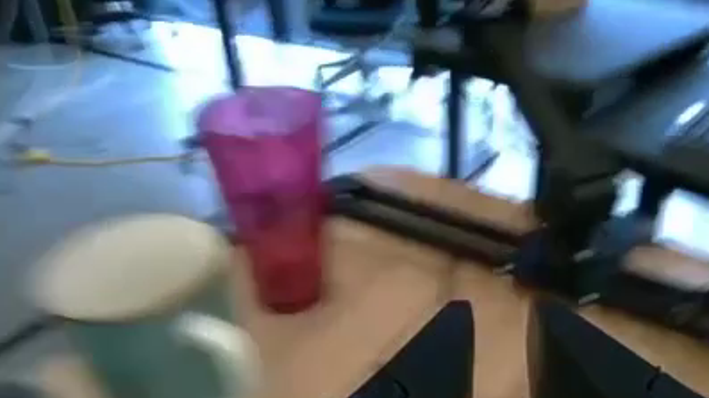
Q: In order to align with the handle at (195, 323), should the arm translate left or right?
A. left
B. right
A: A
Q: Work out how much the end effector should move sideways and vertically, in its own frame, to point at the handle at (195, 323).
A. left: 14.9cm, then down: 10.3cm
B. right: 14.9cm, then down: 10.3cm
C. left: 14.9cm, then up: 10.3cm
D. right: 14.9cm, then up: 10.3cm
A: A
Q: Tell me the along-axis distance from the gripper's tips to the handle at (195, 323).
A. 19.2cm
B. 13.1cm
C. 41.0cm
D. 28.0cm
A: A
